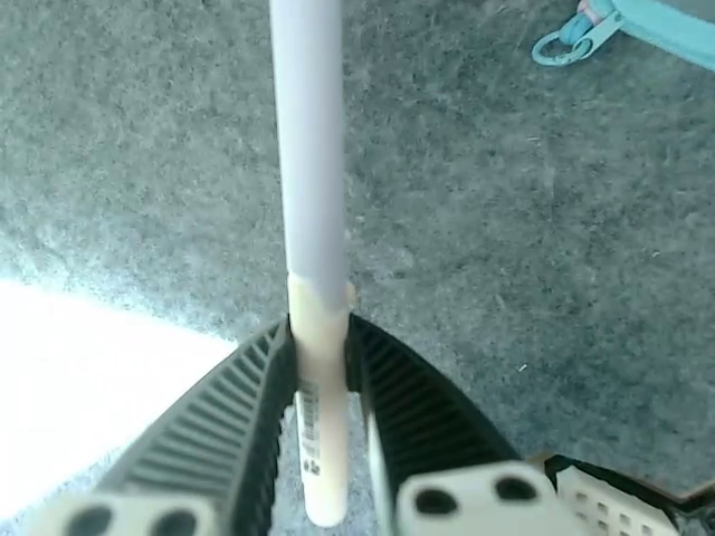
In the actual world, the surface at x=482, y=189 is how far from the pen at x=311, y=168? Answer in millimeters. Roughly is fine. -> Approximately 146 mm
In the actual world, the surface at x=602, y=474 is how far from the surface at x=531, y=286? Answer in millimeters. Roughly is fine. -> Approximately 94 mm
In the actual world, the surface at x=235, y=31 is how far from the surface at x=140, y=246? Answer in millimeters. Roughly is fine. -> Approximately 119 mm
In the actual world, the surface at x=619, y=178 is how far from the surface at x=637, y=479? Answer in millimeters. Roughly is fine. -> Approximately 139 mm
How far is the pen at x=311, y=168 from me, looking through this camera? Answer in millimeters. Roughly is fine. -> Approximately 103 mm
